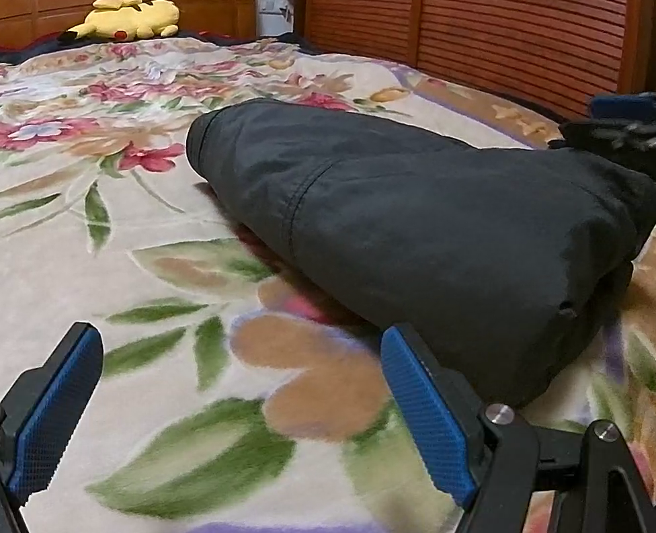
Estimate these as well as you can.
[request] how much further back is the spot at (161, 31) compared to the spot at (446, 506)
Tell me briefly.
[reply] 45.7 inches, approximately.
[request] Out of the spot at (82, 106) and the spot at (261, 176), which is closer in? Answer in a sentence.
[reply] The spot at (261, 176) is nearer.
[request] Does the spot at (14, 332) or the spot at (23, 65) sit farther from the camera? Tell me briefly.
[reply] the spot at (23, 65)
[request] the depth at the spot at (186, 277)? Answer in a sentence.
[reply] The spot at (186, 277) sits about 11.7 inches away.
